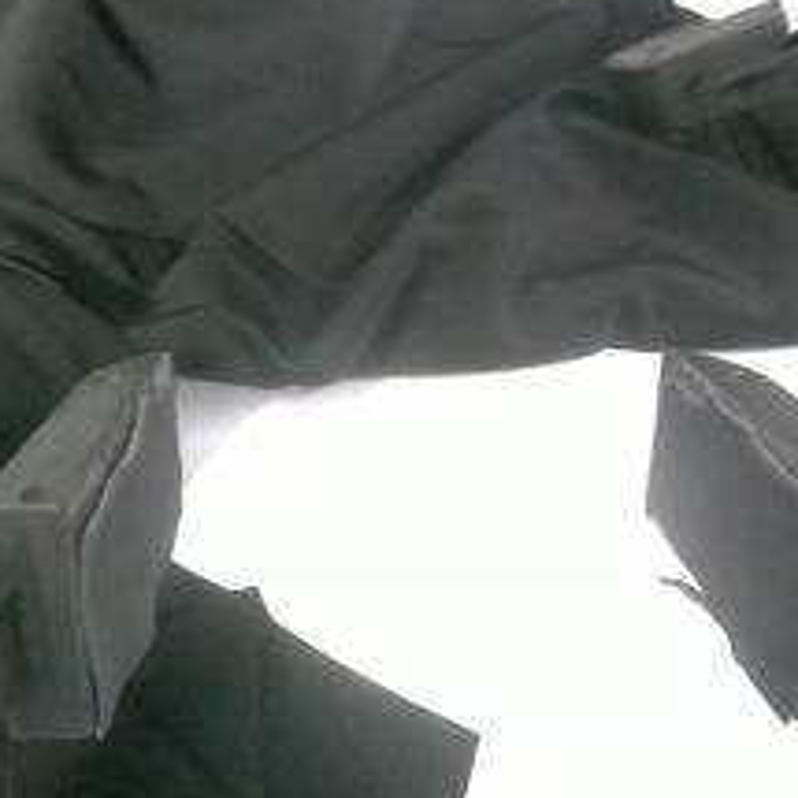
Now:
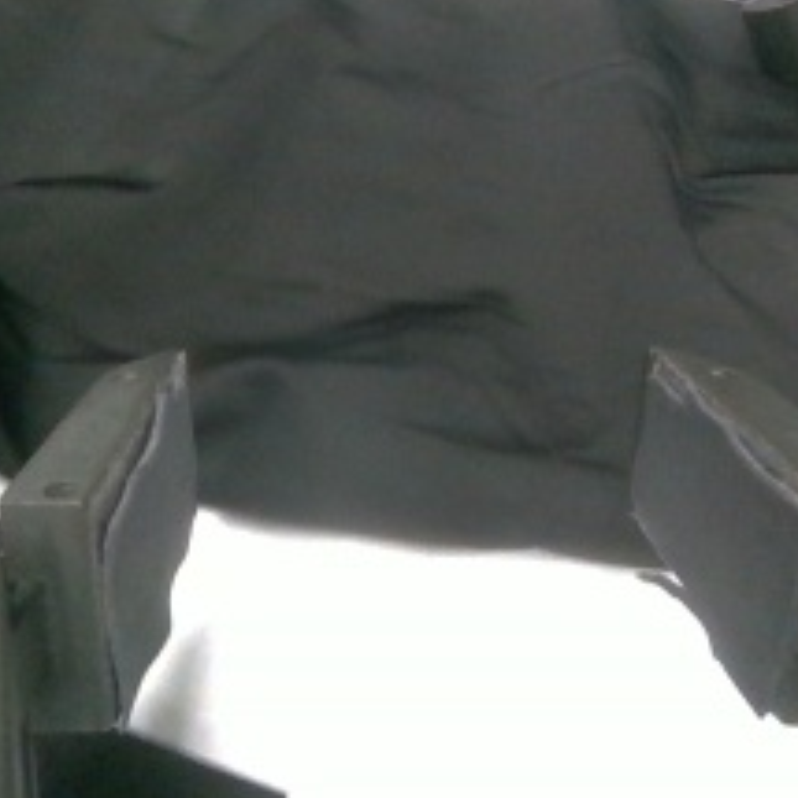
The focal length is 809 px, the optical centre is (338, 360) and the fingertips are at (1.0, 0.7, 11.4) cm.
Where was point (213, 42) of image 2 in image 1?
[393, 94]
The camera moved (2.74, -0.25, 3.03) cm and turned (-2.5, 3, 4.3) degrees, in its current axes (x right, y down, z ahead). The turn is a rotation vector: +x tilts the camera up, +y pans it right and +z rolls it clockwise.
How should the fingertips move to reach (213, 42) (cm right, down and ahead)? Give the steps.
In image 1: (393, 94)
Lens distortion: small
Corrected for the turn = (393, 94) rotated by (2.5, -3, -4.3) degrees = (329, 53)
Shift in x = 329 − 213 = 116 px
Pixels from centre = 329 − 338 = -9 px
Depth = (focal length × move right − pixels from centre × move ahead) / shift = (809 × 2.74 − (-9) × 3.03) / 116 = (2216.66 − (-27.27)) / 116 = 2243.93 / 116 = 19.3 cm
Right of the camera = (x − centre x) × depth / focal length = (213 − 338) × 19.3 / 809 = -3.0 cm
Down from the camera = (y − centre y) × depth / focal length = (42 − 360) × 19.3 / 809 = -7.6 cm
Offset = (right, down, depth) − fingertips = (-3.0, -7.6, 19.3) − (1.0, 0.7, 11.4) = (-4.0, -8.3, 7.9) cm
Would the fingertips close on that exact spot? no
